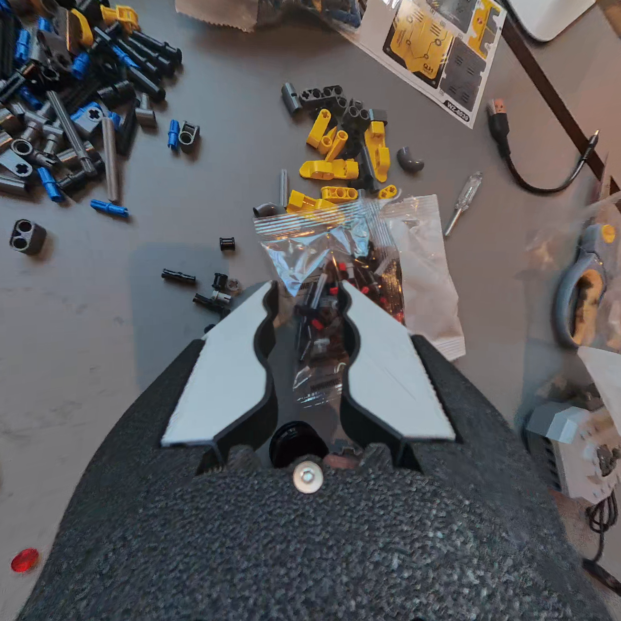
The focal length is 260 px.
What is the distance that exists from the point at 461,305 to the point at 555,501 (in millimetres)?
183

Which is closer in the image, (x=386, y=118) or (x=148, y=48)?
(x=148, y=48)

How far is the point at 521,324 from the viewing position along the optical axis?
8.50 inches

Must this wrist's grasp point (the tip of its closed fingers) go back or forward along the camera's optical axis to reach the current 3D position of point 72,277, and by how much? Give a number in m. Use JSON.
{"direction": "back", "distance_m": 0.023}

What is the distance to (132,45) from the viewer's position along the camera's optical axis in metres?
0.139

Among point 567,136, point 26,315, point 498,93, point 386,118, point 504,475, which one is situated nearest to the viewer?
point 504,475

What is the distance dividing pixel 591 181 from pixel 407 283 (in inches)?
10.18

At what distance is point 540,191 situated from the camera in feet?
0.748

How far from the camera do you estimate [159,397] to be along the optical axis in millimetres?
72

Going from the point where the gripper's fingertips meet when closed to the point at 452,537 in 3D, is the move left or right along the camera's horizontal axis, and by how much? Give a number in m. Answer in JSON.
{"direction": "right", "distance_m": 0.024}

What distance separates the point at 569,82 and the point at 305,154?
0.964 ft

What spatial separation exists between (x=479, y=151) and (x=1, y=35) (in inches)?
11.74

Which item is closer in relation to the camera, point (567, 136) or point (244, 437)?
point (244, 437)

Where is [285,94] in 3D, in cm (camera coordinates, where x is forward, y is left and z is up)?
(16.2, 1.6, 13.4)

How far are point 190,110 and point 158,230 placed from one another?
73mm

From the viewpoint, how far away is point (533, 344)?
0.218m

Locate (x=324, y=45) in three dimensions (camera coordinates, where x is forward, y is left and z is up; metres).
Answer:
(0.177, -0.009, 0.180)

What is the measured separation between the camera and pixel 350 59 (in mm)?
183

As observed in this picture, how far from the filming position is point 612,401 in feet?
0.541

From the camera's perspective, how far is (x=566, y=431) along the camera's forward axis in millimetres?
180

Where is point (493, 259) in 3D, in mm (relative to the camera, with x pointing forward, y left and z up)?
(211, -148, 42)

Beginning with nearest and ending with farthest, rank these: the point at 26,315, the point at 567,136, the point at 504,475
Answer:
the point at 504,475 < the point at 26,315 < the point at 567,136

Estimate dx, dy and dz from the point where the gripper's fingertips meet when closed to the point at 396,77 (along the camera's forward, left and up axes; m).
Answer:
(0.041, -0.064, 0.159)

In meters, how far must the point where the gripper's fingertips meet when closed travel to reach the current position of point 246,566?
0.125

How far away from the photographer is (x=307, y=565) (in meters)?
0.041

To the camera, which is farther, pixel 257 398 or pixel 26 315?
pixel 26 315

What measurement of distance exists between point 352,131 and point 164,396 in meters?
0.187
